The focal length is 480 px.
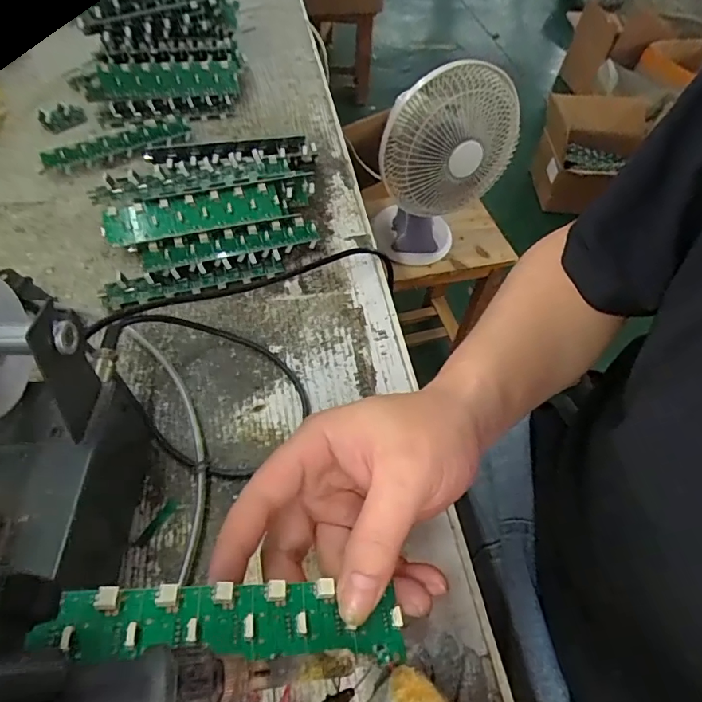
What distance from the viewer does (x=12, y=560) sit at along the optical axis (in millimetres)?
202

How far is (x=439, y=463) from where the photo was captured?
0.207m

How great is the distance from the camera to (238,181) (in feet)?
1.285

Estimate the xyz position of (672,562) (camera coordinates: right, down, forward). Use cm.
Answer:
(18.8, 12.3, 28.1)

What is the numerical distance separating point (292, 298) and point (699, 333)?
0.875ft

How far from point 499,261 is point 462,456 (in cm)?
71.2

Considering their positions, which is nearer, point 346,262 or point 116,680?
point 116,680

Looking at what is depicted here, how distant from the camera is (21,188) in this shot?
0.449 meters

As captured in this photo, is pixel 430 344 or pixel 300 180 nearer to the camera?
pixel 300 180

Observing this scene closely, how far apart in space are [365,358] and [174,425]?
13.8 cm

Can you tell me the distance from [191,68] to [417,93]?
272 millimetres

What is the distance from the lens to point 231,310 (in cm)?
37.2

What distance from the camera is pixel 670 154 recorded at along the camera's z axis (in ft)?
0.896

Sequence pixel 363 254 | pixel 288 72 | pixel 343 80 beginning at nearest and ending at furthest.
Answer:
1. pixel 363 254
2. pixel 288 72
3. pixel 343 80

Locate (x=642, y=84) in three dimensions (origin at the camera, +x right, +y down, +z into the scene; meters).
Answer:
(0.903, -0.824, 1.479)

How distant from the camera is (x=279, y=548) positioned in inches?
8.63

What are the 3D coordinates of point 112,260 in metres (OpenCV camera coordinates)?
(-0.194, -0.073, 0.392)

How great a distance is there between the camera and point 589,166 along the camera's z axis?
147.0cm

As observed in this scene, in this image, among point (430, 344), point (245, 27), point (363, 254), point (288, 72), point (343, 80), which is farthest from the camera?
point (343, 80)

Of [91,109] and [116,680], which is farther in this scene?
[91,109]

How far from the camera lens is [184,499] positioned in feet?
0.946

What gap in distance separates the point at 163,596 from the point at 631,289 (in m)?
0.316

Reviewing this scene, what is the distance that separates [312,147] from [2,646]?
424 millimetres
